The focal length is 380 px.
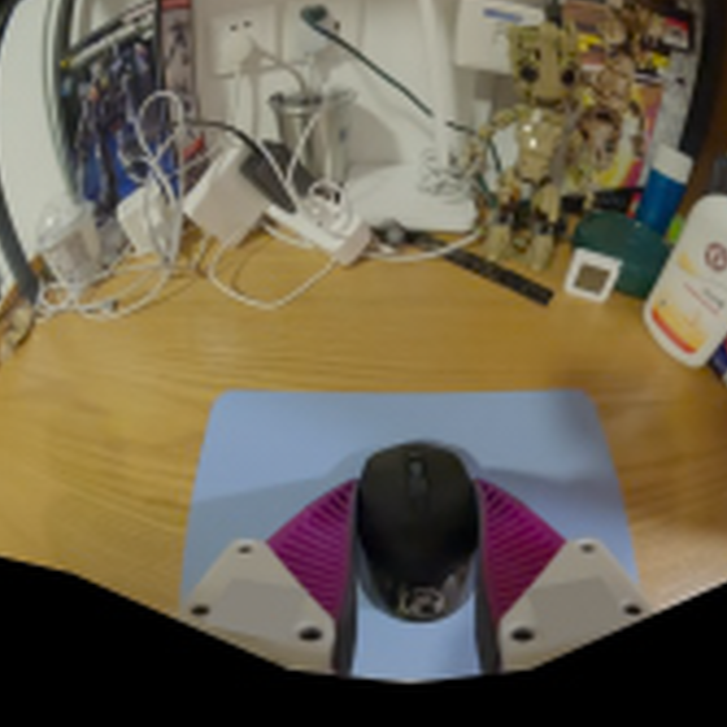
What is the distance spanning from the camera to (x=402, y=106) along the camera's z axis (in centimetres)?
37.7

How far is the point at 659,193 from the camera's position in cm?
29.8

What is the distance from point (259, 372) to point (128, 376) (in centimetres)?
12.3

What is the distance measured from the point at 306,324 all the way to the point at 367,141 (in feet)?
0.90

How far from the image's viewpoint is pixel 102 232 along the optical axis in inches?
15.04

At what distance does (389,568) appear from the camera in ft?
0.42

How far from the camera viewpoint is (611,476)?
0.656 ft

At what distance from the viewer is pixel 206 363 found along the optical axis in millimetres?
279

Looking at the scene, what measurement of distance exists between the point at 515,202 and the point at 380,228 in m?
0.13

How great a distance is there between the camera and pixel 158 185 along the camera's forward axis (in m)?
0.36

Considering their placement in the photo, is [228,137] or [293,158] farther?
[228,137]

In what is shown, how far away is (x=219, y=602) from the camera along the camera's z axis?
7.7 cm

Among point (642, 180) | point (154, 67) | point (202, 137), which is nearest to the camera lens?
point (154, 67)

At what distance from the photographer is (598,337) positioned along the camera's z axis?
0.28 meters

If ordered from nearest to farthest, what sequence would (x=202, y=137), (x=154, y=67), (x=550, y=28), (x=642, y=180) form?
(x=550, y=28)
(x=154, y=67)
(x=642, y=180)
(x=202, y=137)

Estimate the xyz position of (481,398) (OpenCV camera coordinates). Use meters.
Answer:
(0.078, 0.024, 0.248)

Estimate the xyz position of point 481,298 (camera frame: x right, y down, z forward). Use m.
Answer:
(0.099, -0.055, 0.310)

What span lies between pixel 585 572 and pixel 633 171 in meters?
0.47

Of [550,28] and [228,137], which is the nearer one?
[550,28]

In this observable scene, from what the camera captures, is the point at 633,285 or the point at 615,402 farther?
the point at 633,285

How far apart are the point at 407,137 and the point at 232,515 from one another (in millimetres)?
440

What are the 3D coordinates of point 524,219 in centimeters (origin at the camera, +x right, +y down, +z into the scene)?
(15.2, -13.7, 32.2)

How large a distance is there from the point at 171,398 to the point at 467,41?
42.3 centimetres
